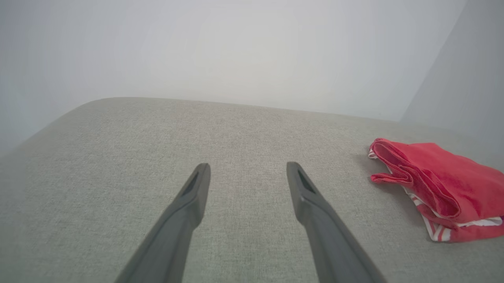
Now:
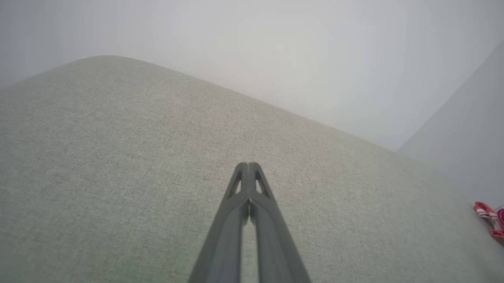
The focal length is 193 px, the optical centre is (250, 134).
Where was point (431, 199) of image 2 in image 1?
hidden
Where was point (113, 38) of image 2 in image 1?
[99, 82]
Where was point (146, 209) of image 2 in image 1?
[145, 235]
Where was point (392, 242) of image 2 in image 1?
[400, 214]
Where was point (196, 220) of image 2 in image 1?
[193, 235]
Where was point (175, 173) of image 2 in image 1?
[168, 195]
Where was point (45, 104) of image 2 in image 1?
[42, 160]
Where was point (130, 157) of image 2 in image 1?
[125, 190]
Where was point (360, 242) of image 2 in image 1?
[365, 221]
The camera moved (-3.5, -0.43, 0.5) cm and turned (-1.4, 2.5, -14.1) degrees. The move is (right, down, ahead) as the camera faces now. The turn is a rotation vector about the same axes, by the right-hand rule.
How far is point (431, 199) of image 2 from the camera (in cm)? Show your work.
In image 1: hidden, so can't triangulate
Depth ~ 35.5 cm
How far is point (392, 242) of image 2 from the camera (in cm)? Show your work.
In image 1: (400, 214)
Lens distortion: too large to triangulate
Depth ~ 23.9 cm
